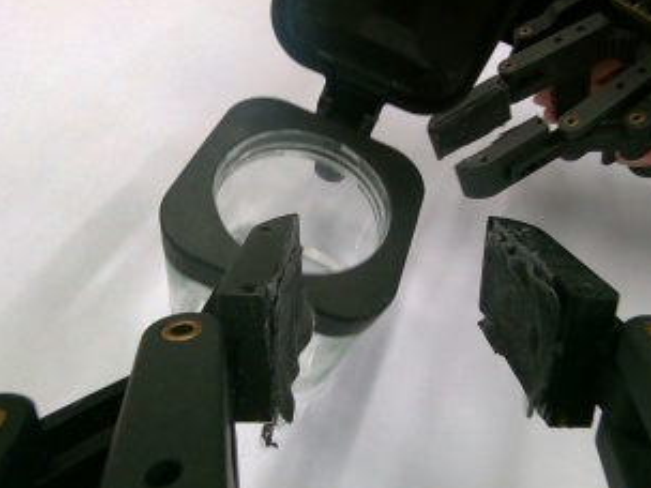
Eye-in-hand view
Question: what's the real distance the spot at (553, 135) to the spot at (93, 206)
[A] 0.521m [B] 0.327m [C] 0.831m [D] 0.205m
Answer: [D] 0.205m

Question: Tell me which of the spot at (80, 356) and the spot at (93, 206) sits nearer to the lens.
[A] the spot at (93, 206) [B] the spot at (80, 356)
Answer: [B] the spot at (80, 356)

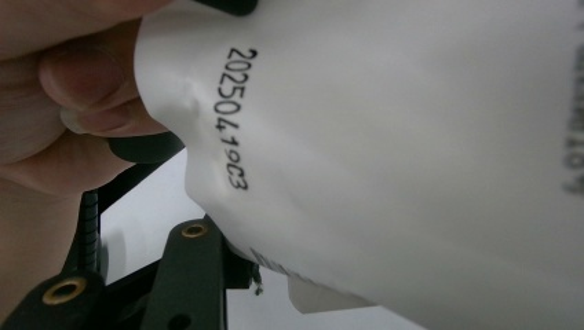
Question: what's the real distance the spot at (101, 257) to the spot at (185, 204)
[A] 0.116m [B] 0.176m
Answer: [A] 0.116m

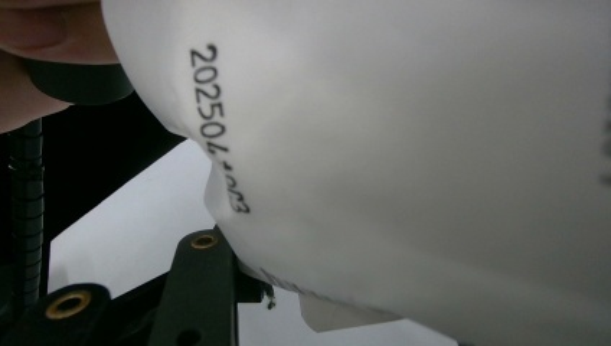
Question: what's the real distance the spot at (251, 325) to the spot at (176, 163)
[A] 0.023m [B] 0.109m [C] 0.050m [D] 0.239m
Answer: [D] 0.239m

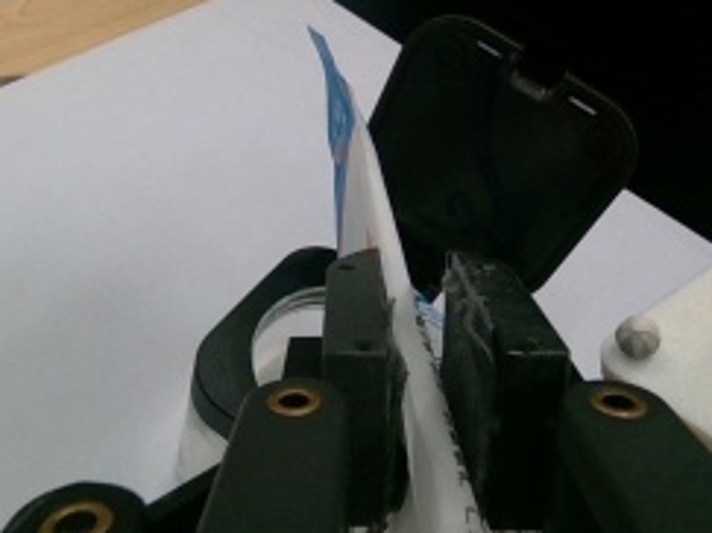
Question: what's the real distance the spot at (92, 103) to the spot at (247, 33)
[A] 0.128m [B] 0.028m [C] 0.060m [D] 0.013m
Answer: [A] 0.128m

